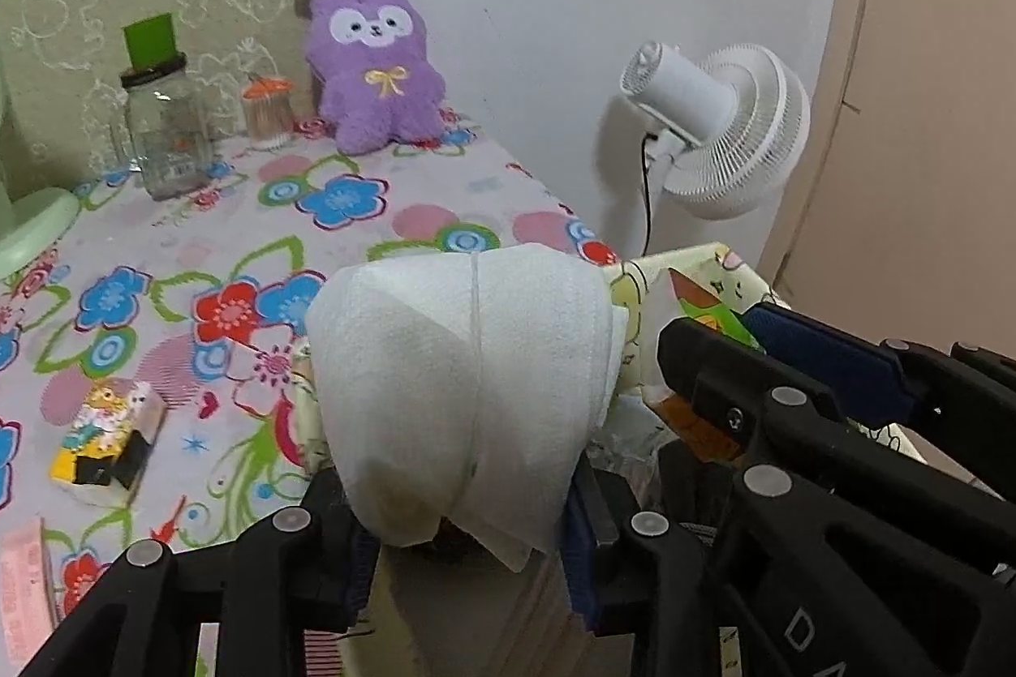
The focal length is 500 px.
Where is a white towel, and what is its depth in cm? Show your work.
Pixel: (467, 377)
Opposite edges: (312, 363), (601, 422)
Span in the image = √((601 − 312)² + (422 − 363)²) = 295 px
Physical span ≈ 5.9 cm
Distance from the camera = focal length × physical span ÷ span in the image = 500 × 5.9 ÷ 295 = 10.0 cm
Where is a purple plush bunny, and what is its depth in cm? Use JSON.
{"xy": [385, 92], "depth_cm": 47.5}
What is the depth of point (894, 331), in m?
0.786
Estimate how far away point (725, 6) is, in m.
0.697
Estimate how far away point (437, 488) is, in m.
0.081
